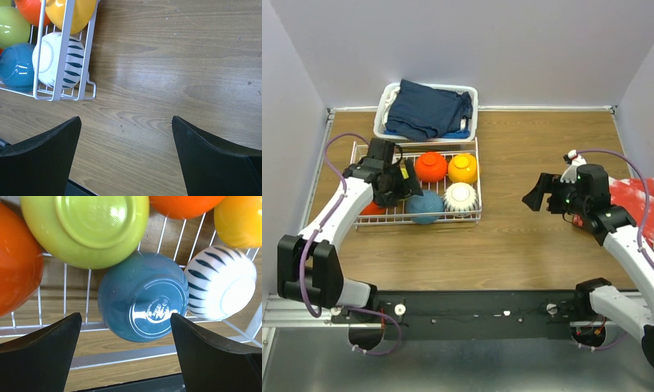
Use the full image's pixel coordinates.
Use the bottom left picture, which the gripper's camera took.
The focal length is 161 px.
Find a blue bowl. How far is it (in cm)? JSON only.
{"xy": [143, 298], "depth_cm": 15.8}
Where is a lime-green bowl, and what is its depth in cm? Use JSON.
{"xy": [86, 228], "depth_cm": 10.6}
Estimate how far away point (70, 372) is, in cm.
29.3
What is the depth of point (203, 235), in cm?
26.2
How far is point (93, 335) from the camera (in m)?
0.275
